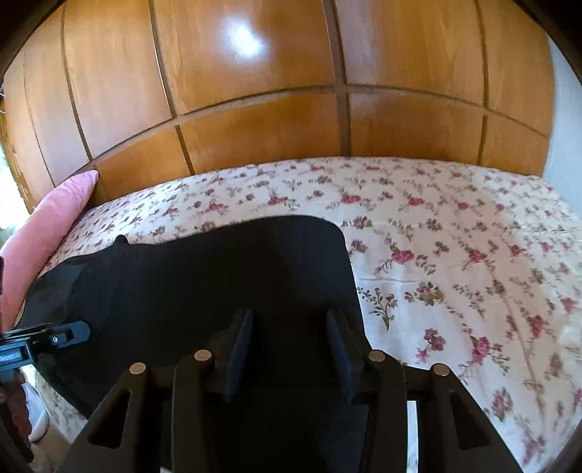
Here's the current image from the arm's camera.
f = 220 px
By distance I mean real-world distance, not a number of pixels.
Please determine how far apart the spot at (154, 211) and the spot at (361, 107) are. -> Approx. 0.481 metres.
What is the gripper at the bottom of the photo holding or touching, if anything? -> Its fingers are over the dark cloth, but it isn't clear whether they are touching it.
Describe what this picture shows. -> A dark cloth lies on a bed with a floral sheet, with a pink pillow at the left, a wooden headboard behind, and robot gripper parts at the bottom and left edges.
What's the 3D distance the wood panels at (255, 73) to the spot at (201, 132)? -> Approx. 0.191 metres.
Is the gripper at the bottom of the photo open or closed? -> The gripper is open, with its two fingers apart.
